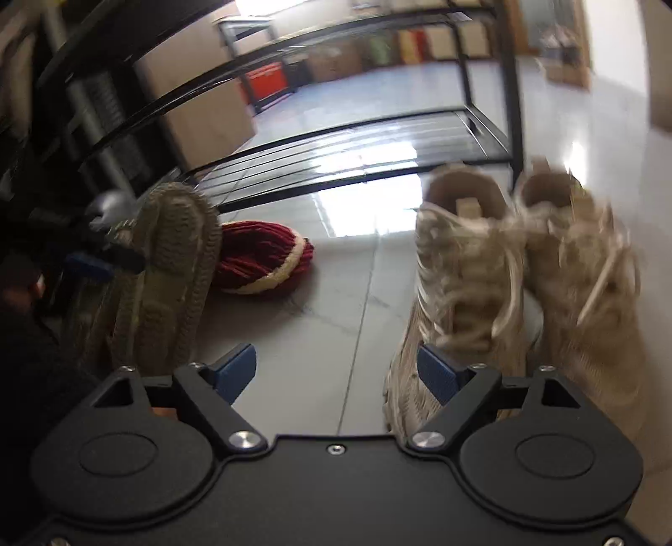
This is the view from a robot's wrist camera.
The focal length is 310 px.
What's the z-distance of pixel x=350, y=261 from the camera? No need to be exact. 347 millimetres
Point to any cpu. Not found
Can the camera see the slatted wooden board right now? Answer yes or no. No
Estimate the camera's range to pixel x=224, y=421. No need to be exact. 61 millimetres
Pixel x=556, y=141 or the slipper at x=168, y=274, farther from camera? Pixel x=556, y=141
